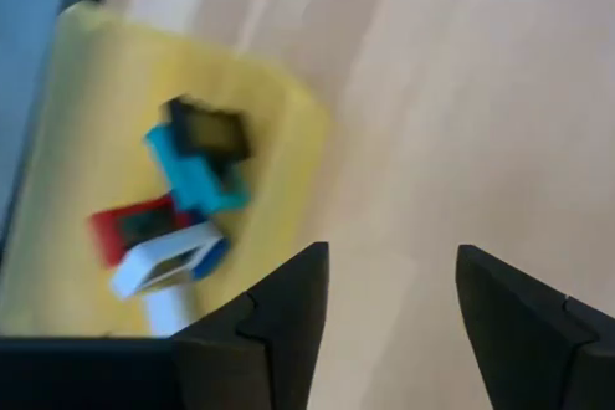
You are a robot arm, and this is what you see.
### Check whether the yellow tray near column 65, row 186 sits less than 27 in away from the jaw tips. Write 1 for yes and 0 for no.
1

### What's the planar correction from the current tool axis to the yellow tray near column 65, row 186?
left by 9.2 in; down by 1.8 in

